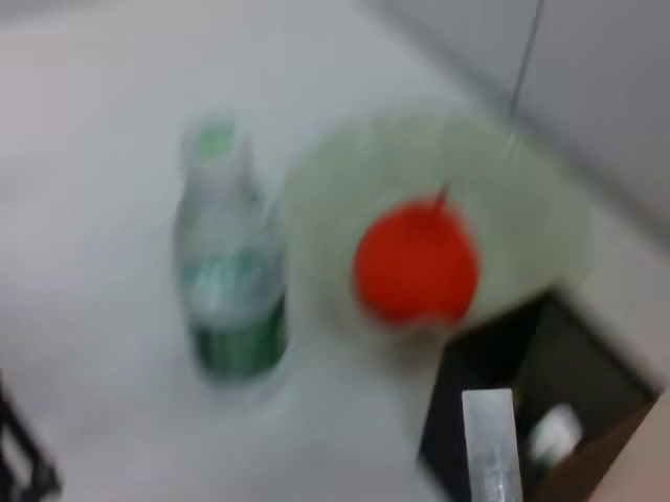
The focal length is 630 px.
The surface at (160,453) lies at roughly 37.9 centimeters from the camera.
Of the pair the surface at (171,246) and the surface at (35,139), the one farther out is the surface at (35,139).
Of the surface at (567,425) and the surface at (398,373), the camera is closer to the surface at (567,425).
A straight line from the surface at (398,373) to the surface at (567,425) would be 17.1 centimeters long.
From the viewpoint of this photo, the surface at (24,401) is 39.9 centimeters away.
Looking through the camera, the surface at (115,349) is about 42.6 centimeters away.
